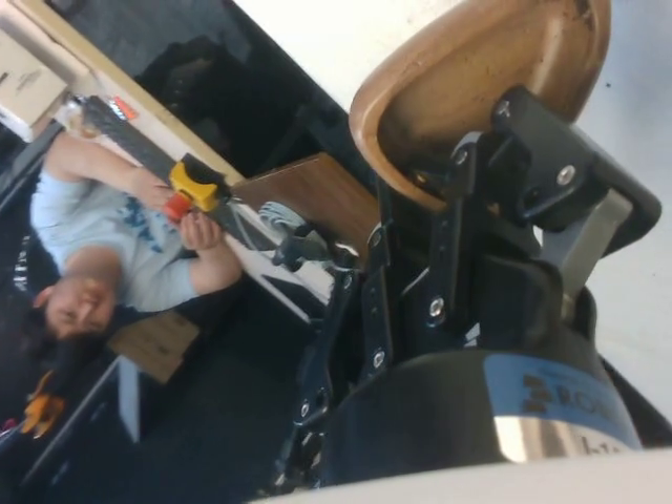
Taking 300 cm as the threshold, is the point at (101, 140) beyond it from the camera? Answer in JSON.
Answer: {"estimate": false}
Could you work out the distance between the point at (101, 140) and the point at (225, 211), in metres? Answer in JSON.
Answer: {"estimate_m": 0.381}
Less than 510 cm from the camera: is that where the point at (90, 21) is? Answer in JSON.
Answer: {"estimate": true}
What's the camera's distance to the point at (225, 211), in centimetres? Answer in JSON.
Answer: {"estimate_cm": 120.8}
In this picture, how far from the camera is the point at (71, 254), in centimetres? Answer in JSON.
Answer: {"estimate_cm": 170.4}
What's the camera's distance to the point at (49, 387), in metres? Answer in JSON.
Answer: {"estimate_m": 2.591}
